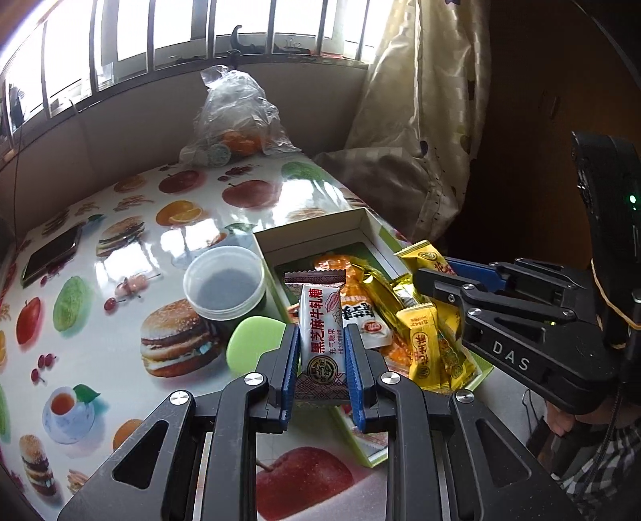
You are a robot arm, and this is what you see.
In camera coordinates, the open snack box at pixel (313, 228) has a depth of 29.1 centimeters.
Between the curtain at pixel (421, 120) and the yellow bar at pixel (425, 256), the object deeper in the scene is the curtain.
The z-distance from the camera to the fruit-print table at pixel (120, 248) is 27.0 centimeters.
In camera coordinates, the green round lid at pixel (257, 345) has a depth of 15.1 centimeters.
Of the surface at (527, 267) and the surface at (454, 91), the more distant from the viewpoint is the surface at (454, 91).
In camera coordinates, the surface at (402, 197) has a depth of 59.6 centimeters.
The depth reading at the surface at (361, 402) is 7.1 centimeters.
